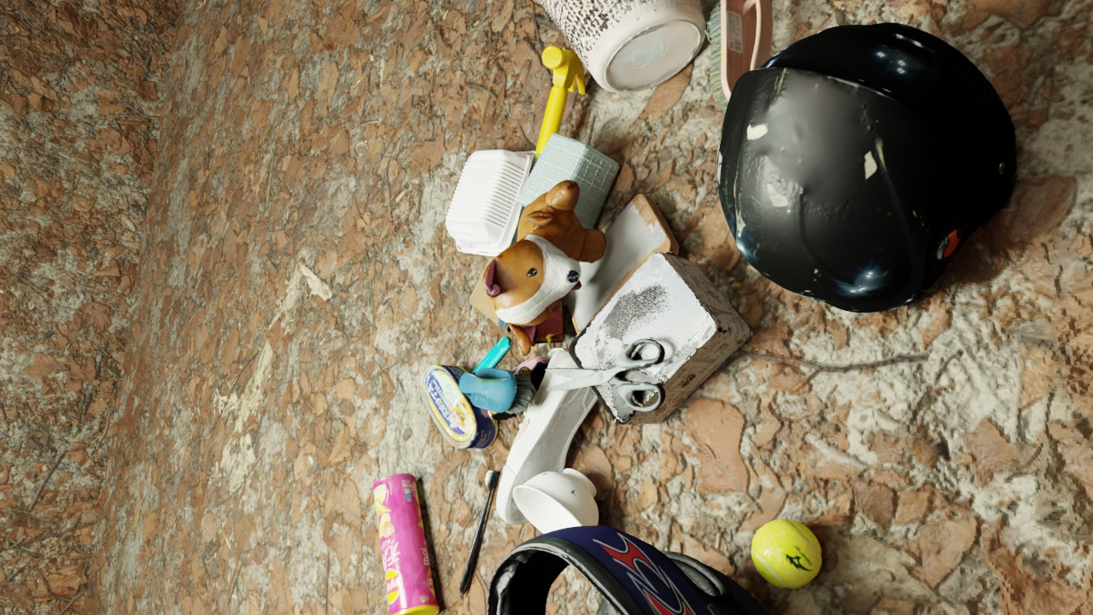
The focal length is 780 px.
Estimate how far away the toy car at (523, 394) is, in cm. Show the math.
Edge pixels: (539, 356), (503, 420)
Physical size across the view ≈ 10.2 cm
Size in the image = √((539 - 503)² + (420 - 356)²) = 73 px
Distance from the camera = focal length · physical size / size in the image = 780 · 10.2 / 73 = 109.0 cm
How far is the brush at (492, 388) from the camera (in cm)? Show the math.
Edge pixels: (459, 379), (531, 398)
Physical size across the view ≈ 9.7 cm
Size in the image = √((531 - 459)² + (398 - 379)²) = 74 px
Distance from the camera = focal length · physical size / size in the image = 780 · 9.7 / 74 = 102.2 cm
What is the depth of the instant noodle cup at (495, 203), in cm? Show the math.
Edge pixels: (499, 149), (472, 254)
Physical size across the view ≈ 16.9 cm
Size in the image = √((499 - 472)² + (254 - 149)²) = 108 px
Distance from the camera = focal length · physical size / size in the image = 780 · 16.9 / 108 = 122.1 cm
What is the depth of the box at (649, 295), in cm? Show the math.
Edge pixels: (608, 228), (718, 369)
Physical size across the view ≈ 21.8 cm
Size in the image = √((718 - 608)² + (369 - 228)²) = 179 px
Distance from the camera = focal length · physical size / size in the image = 780 · 21.8 / 179 = 95.0 cm
